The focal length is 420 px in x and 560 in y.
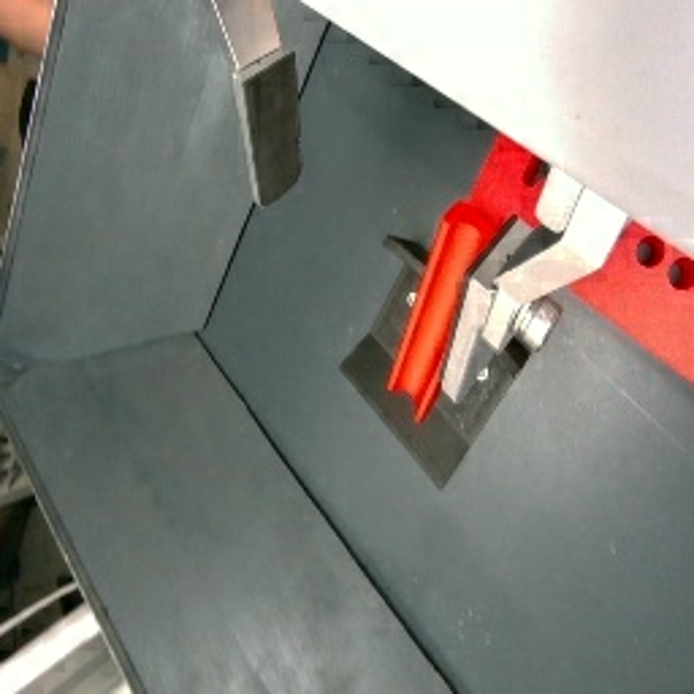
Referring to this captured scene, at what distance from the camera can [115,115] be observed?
40.5 cm

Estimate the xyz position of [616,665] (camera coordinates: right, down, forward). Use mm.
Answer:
(218, 188, 329)

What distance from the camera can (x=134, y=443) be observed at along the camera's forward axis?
464 mm

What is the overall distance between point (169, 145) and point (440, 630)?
1.453 ft

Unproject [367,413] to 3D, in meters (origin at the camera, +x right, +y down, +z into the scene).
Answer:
(0.028, 0.049, 0.417)

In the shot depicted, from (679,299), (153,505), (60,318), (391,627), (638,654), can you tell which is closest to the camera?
(679,299)

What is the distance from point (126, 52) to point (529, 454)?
447mm

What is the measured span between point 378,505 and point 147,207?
13.07 inches

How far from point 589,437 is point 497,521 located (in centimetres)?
9.2

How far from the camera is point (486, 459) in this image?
36.5 cm

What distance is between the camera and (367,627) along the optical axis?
15.86 inches

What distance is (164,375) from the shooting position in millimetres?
494

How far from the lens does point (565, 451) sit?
0.336 metres

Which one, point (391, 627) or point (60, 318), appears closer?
point (391, 627)

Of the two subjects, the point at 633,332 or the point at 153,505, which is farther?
the point at 153,505

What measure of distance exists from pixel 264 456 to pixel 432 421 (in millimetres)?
191

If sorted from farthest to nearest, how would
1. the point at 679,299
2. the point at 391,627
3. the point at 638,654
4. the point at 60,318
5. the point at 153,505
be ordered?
the point at 60,318 > the point at 153,505 > the point at 391,627 > the point at 638,654 > the point at 679,299

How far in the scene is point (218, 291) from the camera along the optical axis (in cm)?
49.9

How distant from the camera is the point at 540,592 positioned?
352mm

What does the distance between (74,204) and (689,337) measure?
52.7cm

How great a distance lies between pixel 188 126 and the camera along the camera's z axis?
1.368 feet

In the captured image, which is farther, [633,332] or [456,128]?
[456,128]

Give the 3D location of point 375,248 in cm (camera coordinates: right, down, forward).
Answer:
(3.4, -7.0, 40.0)
